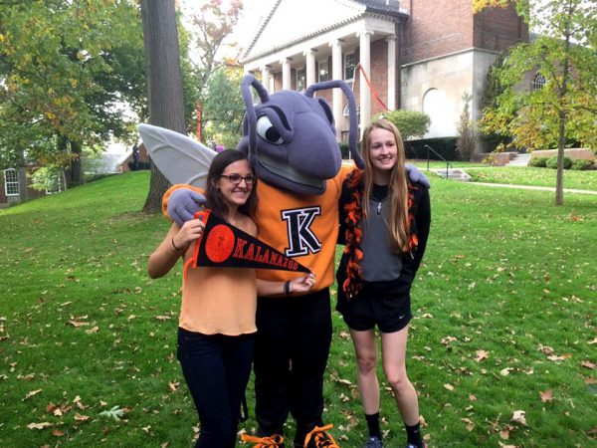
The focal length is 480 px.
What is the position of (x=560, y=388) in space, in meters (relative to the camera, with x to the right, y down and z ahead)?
(2.27, 1.42, 4.18)

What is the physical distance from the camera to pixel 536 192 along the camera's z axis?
14.2 metres

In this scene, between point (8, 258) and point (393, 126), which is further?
point (8, 258)

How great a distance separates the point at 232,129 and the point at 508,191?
1002 inches

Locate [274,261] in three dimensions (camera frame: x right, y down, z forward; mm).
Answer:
(-128, 196, 2547)

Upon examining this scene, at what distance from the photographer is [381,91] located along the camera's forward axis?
31.5m

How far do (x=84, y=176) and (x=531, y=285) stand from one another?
37.8 m

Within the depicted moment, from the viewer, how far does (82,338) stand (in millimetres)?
5301

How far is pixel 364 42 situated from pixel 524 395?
27.9 meters

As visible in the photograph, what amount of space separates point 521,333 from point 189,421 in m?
3.63

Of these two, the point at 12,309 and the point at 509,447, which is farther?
the point at 12,309

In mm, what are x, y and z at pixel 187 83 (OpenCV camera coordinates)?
(-6946, -8814, 30281)

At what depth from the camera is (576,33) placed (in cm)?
1109

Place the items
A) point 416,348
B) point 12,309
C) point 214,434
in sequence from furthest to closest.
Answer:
point 12,309, point 416,348, point 214,434

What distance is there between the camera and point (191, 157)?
9.30 feet

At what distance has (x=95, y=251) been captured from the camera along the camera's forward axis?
9.68 m

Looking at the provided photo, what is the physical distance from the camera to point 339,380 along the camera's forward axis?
438 cm

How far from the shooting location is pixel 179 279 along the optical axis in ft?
24.7

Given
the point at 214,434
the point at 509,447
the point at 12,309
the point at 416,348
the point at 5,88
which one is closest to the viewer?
the point at 214,434

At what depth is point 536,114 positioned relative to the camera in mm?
11383

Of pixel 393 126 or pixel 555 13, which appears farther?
pixel 555 13

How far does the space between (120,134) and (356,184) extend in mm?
30534

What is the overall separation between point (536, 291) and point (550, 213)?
5.52 meters
